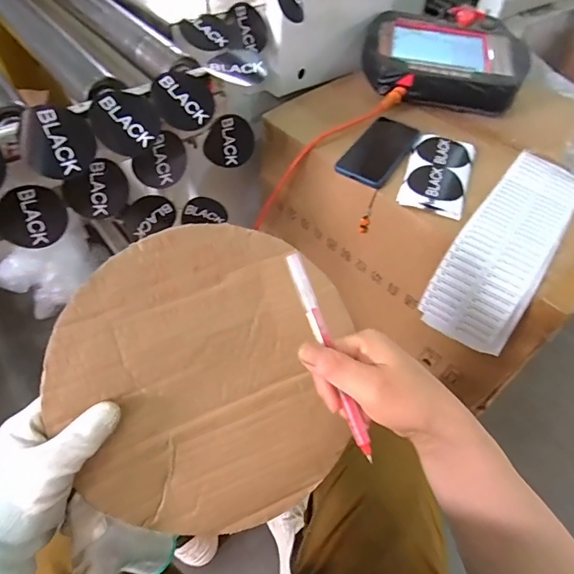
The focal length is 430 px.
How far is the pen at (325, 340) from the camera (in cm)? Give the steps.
Edge pixels: (291, 254), (372, 461)
Actual span across the line of sight ~ 15.9 cm
Span in the image = sqrt((372 - 291)**2 + (461 - 254)**2) = 222 px
Depth = focal length * actual span / span in the image = 430 * 15.9 / 222 = 30.8 cm
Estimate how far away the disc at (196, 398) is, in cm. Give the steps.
Edge pixels: (44, 426), (348, 426)
Actual span across the line of sight ~ 23.7 cm
Span in the image = 348 - 44 = 304 px
Depth = focal length * actual span / span in the image = 430 * 23.7 / 304 = 33.5 cm
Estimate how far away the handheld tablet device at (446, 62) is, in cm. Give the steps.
Edge pixels: (362, 46), (529, 70)
Actual span across the line of sight ~ 30.6 cm
Span in the image = sqrt((529 - 362)**2 + (70 - 46)**2) = 169 px
Depth = focal length * actual span / span in the image = 430 * 30.6 / 169 = 77.9 cm
